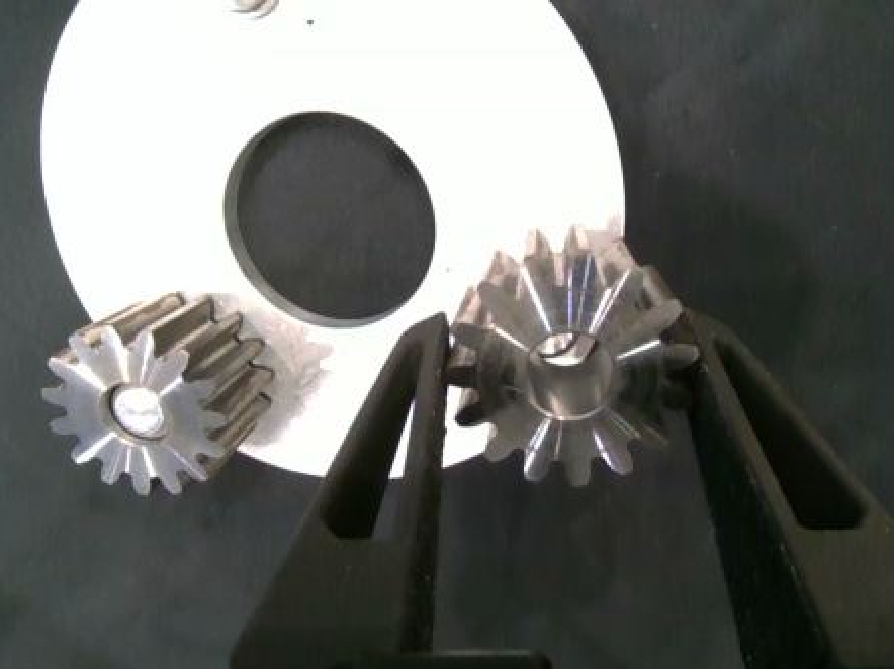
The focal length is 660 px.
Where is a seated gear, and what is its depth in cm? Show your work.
Pixel: (154, 413)
Edge pixels: (124, 312), (198, 480)
Apparent size = sqrt((198 - 124)^2 + (480 - 312)^2) = 184 px
True size ≈ 4.1 cm
Depth = focal length * true size / apparent size = 660 * 4.1 / 184 = 14.7 cm
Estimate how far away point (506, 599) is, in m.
0.201
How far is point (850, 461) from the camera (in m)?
0.176
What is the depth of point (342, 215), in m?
0.161
